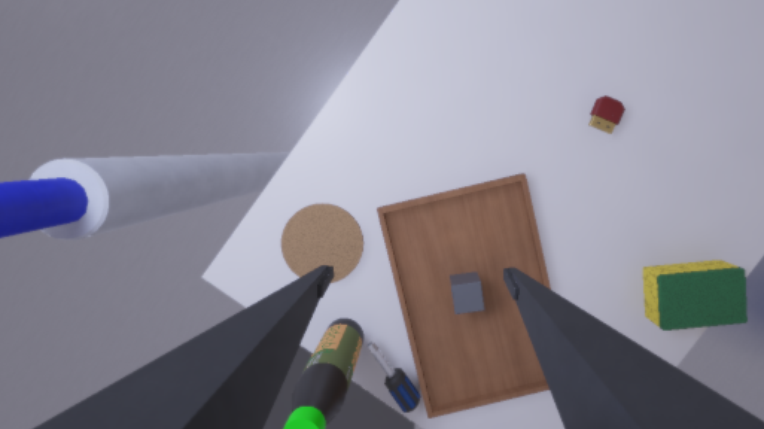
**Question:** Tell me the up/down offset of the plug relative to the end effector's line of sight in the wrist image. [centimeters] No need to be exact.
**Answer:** 7 cm up.

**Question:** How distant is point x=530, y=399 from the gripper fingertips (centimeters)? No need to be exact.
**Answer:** 36 cm.

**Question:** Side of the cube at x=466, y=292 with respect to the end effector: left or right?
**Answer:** Right.

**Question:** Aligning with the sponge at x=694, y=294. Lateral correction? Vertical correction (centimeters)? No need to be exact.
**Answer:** 30 cm to the right / 12 cm down.

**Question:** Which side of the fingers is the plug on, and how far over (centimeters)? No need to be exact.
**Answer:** 21 cm to the right.

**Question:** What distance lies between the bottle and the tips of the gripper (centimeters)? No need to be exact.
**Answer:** 21 cm.

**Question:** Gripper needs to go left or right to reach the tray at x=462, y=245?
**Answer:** Right.

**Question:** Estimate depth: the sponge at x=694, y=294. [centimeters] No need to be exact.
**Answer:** 38 cm.

